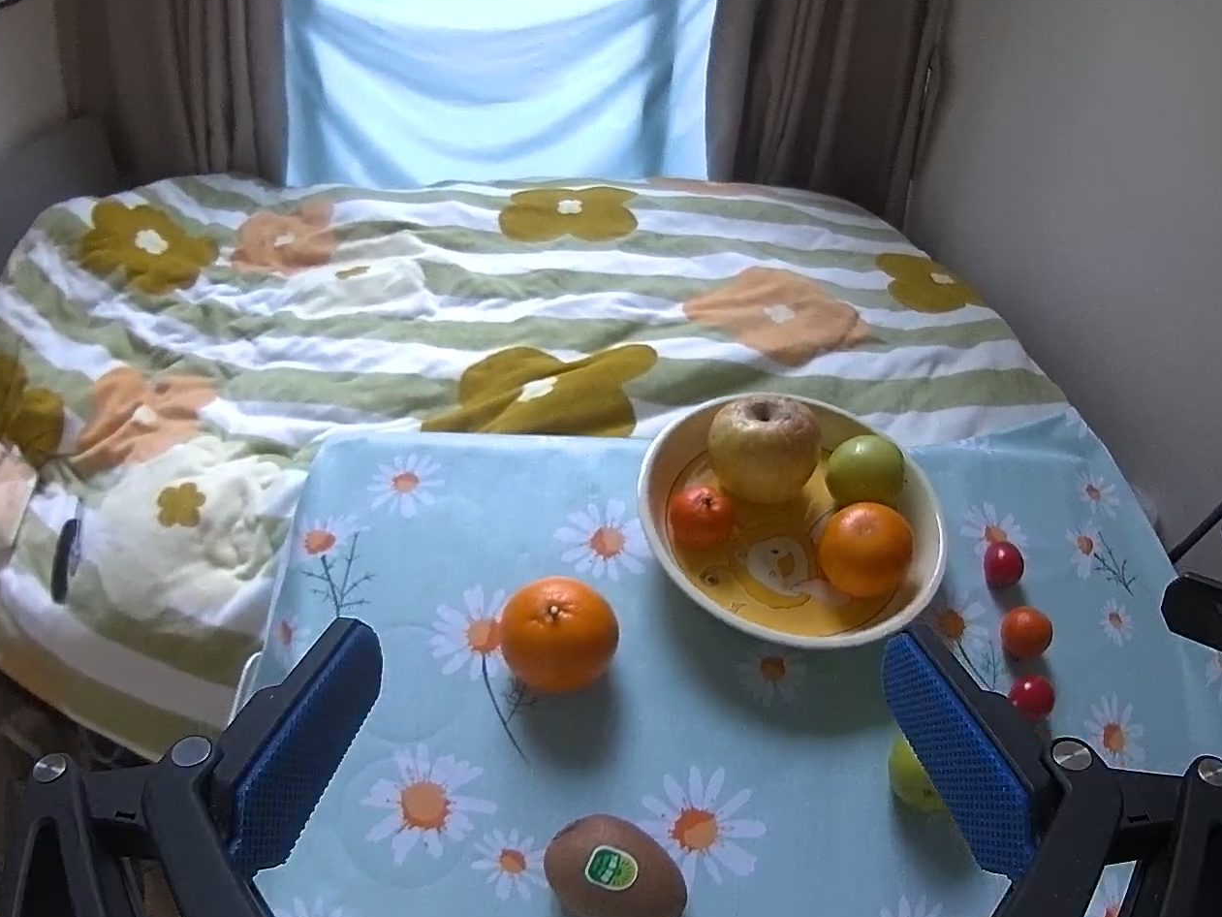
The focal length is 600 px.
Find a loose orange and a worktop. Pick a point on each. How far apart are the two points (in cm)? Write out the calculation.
Loose orange: pixel (557, 633), depth ≈ 27.1 cm
Worktop: pixel (736, 830), depth ≈ 24.7 cm
Difference across the image ≈ 13.2 cm
Depth difference = 27.1 - 24.7 = 2.4 cm
Distance = sqrt(difference across the image^2 + depth difference^2) = sqrt(13.2^2 + 2.4^2) = 13.4 cm
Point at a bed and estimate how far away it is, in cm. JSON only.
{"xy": [443, 318], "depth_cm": 85.2}
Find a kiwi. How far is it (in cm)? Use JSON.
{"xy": [614, 873], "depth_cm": 20.1}
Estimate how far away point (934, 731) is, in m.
0.085
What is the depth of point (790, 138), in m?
1.333
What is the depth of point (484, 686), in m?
0.294
